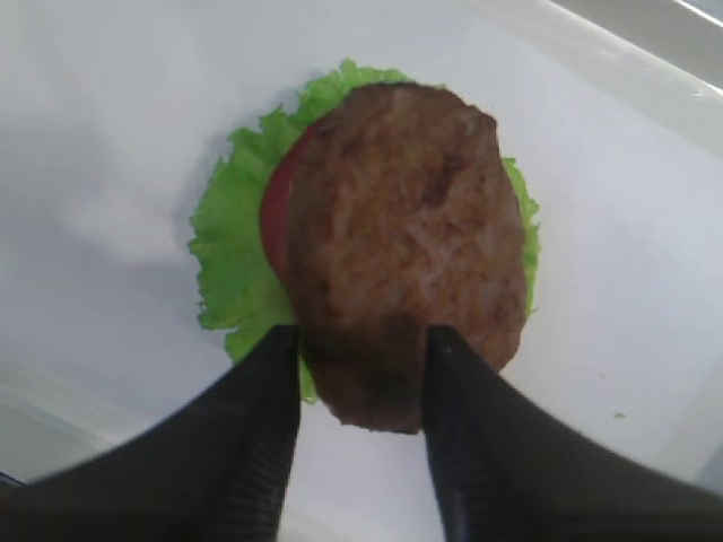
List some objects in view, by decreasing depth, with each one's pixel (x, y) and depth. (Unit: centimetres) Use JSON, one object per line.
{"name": "white tray", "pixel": [115, 117], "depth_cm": 20.8}
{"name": "green lettuce leaf", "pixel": [241, 294], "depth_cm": 19.6}
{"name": "red tomato slice", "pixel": [275, 204], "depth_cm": 18.2}

